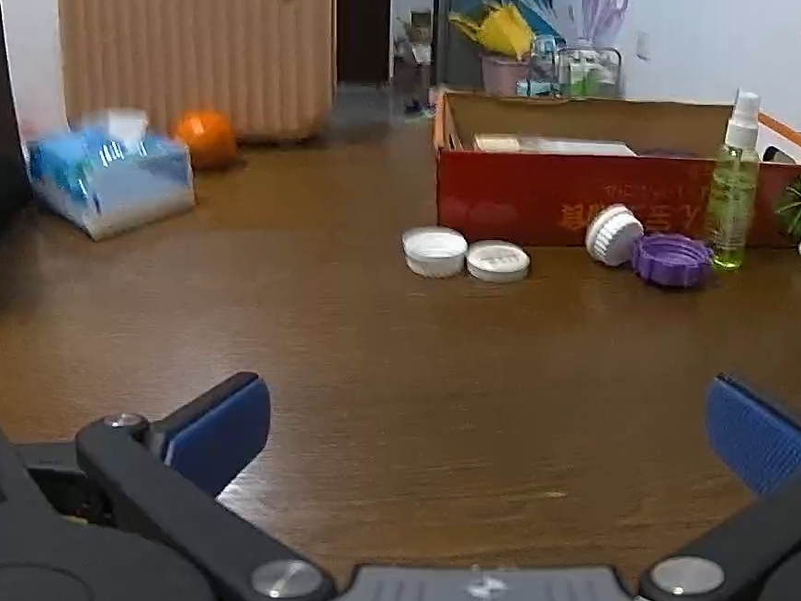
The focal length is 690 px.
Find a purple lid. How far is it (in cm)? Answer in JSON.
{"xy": [671, 260], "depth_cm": 44.3}
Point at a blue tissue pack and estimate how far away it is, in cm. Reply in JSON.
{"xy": [113, 175], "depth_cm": 47.4}
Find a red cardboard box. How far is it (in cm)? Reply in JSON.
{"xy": [641, 198], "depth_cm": 49.4}
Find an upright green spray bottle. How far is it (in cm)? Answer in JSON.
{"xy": [733, 194], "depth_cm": 45.8}
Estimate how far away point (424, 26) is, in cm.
425.3
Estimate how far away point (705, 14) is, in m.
1.737
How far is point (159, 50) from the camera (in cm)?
64.5
